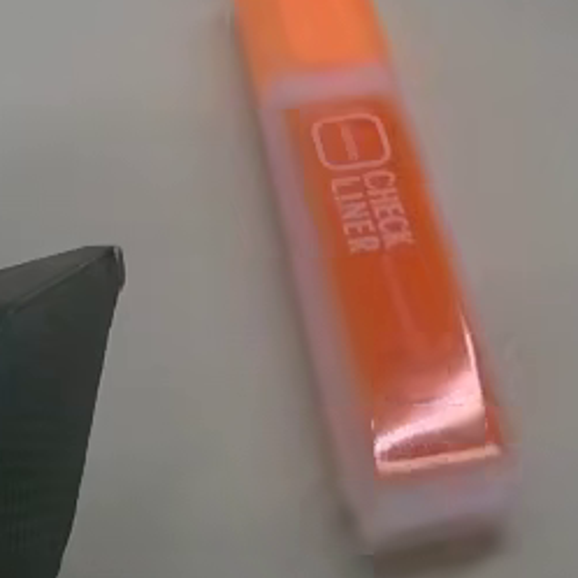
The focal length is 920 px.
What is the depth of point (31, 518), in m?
0.076
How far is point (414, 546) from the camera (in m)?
0.128
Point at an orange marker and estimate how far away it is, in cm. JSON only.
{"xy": [407, 393], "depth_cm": 13.0}
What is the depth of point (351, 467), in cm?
12.7
